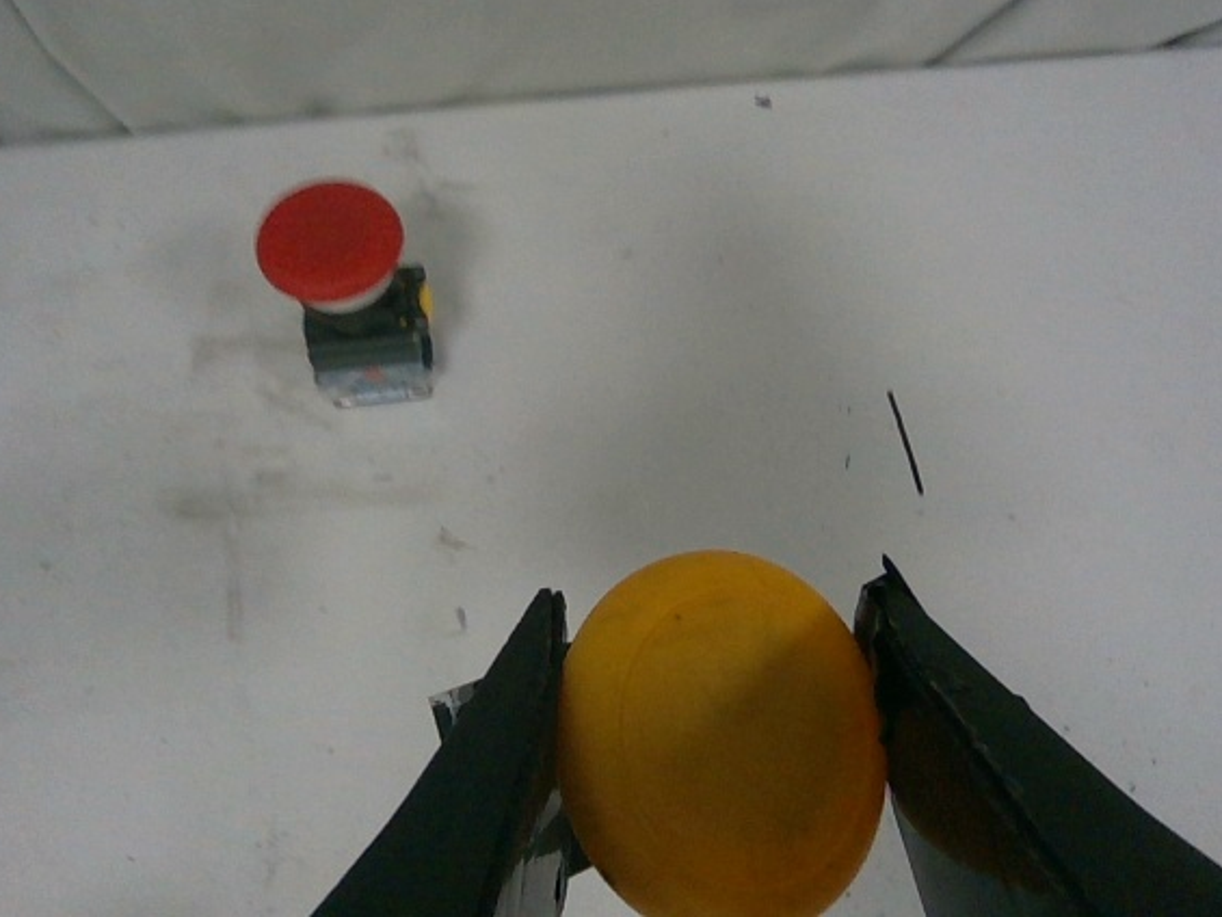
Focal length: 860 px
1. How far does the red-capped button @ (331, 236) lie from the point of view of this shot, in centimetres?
22.3 cm
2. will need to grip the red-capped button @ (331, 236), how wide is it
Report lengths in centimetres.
3.7 cm
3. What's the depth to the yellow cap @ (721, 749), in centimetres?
8.1 cm
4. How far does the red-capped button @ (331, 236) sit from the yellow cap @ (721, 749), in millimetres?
182 mm
